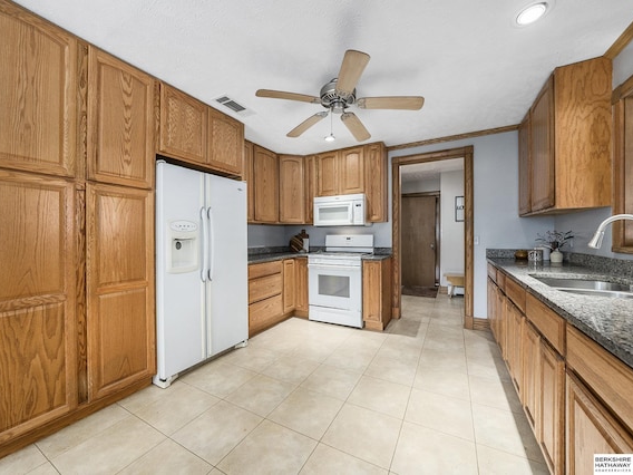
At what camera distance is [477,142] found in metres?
3.16

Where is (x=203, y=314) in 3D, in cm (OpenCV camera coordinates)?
(-98, 67, 228)

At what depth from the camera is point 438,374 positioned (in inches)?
85.6

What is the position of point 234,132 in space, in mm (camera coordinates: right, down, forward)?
(-848, -1088, 2727)

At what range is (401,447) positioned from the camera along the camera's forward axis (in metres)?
1.43

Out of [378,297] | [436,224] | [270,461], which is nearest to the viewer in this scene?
[270,461]

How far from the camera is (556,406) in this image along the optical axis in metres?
1.07

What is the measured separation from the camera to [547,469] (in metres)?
1.30

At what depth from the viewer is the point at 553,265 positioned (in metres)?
2.33

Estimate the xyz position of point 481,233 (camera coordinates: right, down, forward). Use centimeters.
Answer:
(199, -5, 316)

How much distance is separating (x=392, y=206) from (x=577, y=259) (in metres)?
1.89

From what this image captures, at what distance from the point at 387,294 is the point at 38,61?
11.6 feet

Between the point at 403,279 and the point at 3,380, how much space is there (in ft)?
18.6

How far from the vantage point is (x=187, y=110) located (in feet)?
7.41

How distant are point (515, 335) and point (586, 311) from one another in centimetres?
91

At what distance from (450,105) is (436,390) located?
245 centimetres

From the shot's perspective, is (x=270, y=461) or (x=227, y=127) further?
(x=227, y=127)

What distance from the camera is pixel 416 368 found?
2.27 m

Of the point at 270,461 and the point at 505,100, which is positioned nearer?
the point at 270,461

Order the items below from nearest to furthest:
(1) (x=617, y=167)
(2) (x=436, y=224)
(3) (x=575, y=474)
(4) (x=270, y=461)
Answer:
1. (3) (x=575, y=474)
2. (4) (x=270, y=461)
3. (1) (x=617, y=167)
4. (2) (x=436, y=224)

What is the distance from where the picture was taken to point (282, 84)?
209 centimetres

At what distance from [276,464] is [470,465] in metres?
0.97

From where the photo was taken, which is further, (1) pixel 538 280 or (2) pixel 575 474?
(1) pixel 538 280
